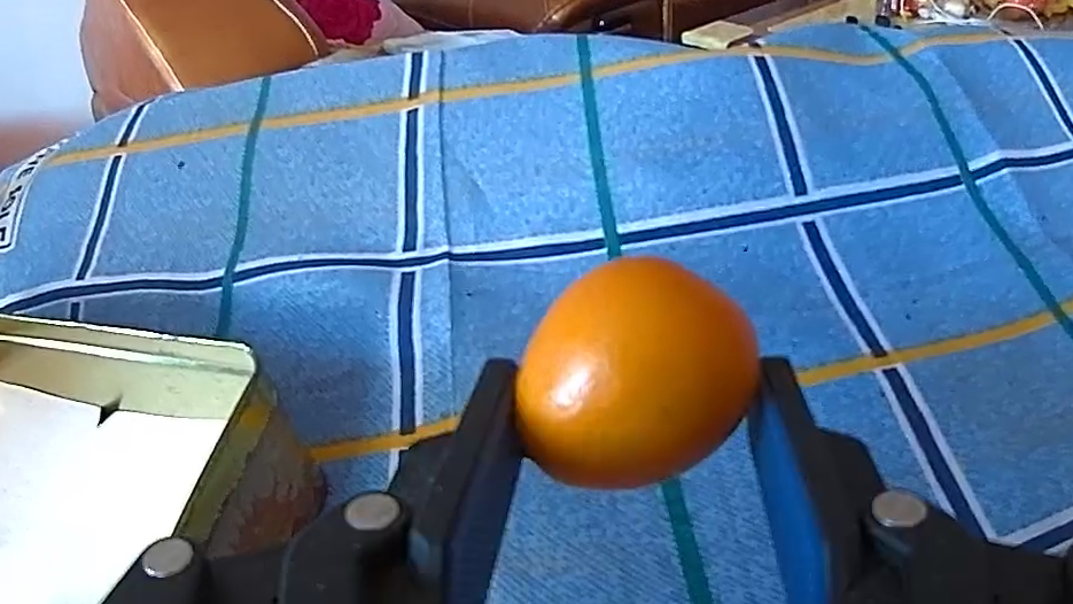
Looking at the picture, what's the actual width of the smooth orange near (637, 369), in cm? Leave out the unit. 3.9
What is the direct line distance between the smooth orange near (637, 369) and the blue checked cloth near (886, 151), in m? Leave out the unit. 0.221
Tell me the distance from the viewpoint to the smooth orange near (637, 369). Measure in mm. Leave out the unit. 97
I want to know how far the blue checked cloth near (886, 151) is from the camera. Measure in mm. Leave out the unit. 285
